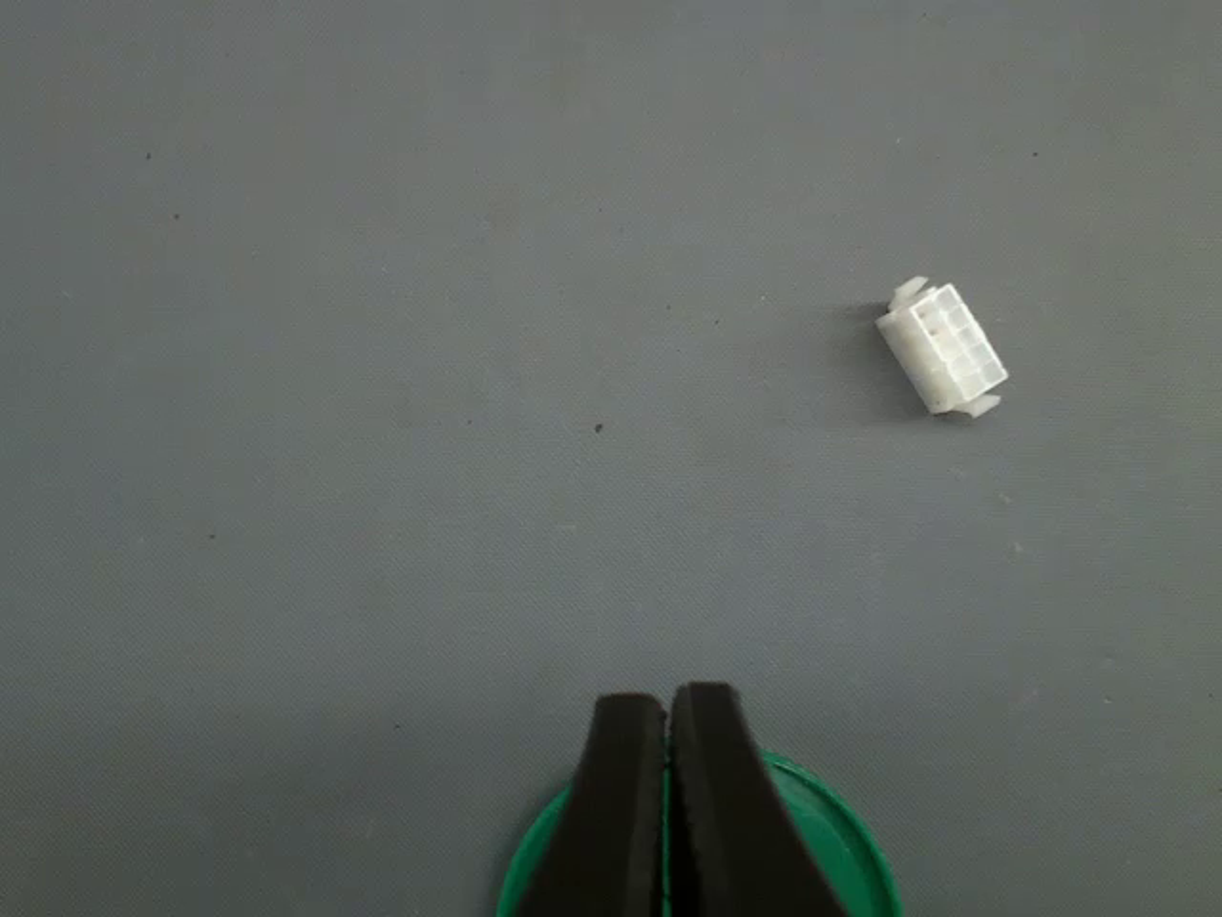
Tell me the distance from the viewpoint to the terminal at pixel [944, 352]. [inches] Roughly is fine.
9
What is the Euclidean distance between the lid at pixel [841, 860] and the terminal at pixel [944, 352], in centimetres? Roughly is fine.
11
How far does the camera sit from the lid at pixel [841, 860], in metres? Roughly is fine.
0.25
